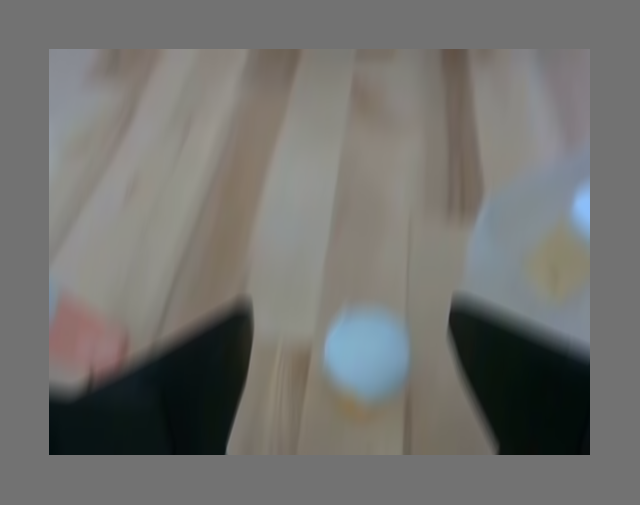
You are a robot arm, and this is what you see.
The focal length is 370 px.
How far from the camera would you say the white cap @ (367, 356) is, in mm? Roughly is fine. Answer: 109
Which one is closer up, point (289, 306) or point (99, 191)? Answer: point (289, 306)
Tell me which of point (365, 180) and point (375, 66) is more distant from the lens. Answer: point (375, 66)
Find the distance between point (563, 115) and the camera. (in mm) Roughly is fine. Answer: 245
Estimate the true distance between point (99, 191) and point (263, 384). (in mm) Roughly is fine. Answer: 166
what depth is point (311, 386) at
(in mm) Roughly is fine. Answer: 164
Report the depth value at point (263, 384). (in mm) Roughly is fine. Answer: 165
